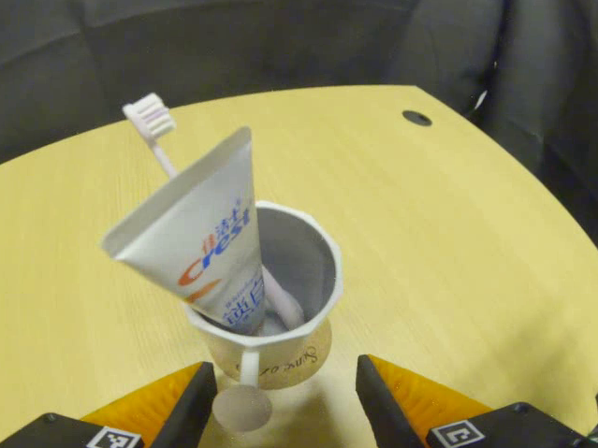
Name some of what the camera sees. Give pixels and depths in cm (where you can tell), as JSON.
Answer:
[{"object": "toothbrush", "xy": [151, 118]}, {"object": "white cup", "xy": [304, 263]}, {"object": "wooden desktop", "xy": [471, 263], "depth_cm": 25.6}, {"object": "white toothpaste tube", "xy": [198, 239]}, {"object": "round tan coaster", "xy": [288, 363]}]

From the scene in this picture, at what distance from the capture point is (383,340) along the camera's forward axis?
202 mm

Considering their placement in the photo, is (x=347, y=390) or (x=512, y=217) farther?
(x=512, y=217)

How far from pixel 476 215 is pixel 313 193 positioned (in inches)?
7.49

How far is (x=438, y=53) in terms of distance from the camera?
45.5 cm

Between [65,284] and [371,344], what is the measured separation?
10.25 inches

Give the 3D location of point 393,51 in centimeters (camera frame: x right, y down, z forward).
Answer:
(19.4, -38.8, 48.1)

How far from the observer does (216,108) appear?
0.398 meters

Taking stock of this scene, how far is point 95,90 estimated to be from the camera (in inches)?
15.35

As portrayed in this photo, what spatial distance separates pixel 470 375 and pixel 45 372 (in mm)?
345

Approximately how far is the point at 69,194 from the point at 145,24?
0.340 metres

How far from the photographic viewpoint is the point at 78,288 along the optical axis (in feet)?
0.652

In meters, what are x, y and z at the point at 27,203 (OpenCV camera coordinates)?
(-0.326, -0.034, 0.251)

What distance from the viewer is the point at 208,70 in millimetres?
458

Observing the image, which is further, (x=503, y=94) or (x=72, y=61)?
(x=503, y=94)

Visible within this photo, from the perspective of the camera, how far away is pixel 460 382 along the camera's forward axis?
0.589 ft

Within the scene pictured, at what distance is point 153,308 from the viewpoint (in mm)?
199

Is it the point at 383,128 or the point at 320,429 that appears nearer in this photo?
the point at 320,429
